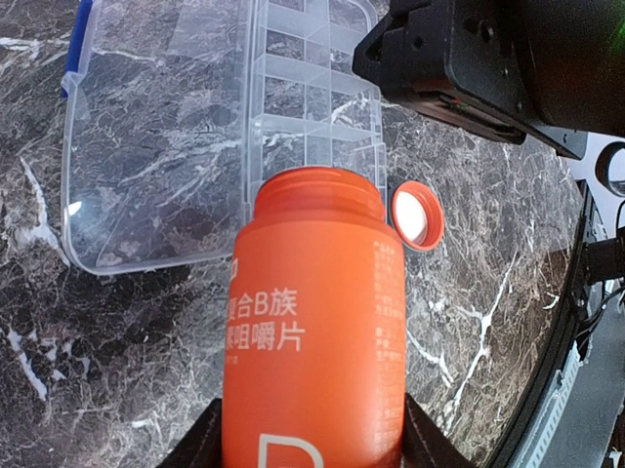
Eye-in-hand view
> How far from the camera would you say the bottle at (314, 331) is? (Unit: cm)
7.0
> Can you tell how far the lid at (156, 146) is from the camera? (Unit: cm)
17.3
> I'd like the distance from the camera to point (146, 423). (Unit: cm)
14.0
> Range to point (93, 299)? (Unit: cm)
14.3
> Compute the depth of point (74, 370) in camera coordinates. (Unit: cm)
13.0
